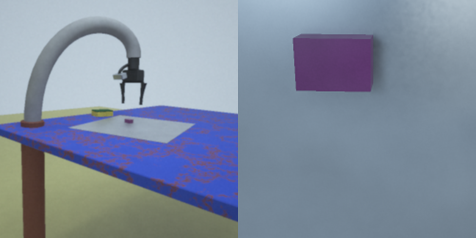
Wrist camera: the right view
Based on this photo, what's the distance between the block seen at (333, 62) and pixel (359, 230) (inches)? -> 3.9 inches
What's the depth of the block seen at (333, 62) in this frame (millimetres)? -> 180 millimetres
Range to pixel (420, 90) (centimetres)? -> 19.6 centimetres
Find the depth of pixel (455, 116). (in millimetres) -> 199 millimetres
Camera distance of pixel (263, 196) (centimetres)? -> 22.5 centimetres
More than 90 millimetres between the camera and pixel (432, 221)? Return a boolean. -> True
